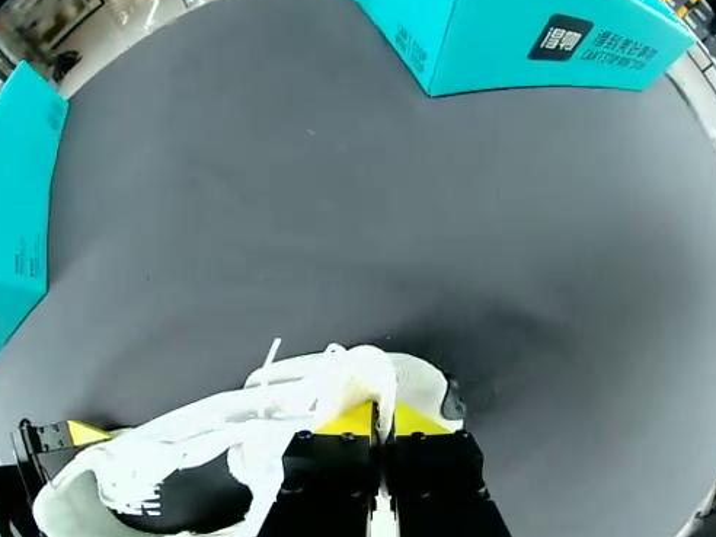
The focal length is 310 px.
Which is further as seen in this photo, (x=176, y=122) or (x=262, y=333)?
(x=176, y=122)

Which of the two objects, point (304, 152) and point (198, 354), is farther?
point (304, 152)

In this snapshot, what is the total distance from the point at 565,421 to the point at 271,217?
0.25 meters

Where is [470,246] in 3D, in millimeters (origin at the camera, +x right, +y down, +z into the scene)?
(73, -15, 189)

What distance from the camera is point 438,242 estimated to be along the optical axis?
0.19 metres

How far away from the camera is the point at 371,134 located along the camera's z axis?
205 millimetres

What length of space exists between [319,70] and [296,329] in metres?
0.21

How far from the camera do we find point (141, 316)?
18.5cm

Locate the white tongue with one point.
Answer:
[355, 371]

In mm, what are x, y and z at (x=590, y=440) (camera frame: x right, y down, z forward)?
(181, 133, 160)

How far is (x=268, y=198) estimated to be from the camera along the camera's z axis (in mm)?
198

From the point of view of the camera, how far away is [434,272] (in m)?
0.19

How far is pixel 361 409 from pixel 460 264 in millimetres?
119

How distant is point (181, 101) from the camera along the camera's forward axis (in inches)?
8.69

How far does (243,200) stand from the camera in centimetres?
19.8

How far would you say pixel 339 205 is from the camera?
7.69 inches

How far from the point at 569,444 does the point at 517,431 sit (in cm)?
5.6

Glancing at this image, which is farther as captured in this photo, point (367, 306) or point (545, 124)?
point (545, 124)
